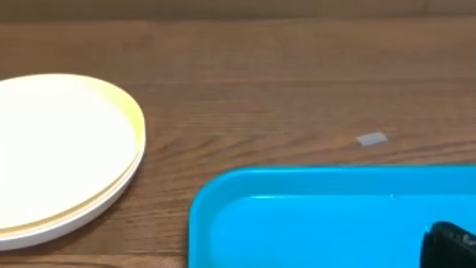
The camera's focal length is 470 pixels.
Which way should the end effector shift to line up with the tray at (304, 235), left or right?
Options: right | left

right

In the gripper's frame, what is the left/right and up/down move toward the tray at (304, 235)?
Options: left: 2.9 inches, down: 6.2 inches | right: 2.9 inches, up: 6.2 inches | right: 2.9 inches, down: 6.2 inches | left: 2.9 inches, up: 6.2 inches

right: 2.9 inches, down: 6.2 inches

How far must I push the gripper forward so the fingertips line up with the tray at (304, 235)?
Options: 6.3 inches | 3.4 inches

6.3 inches

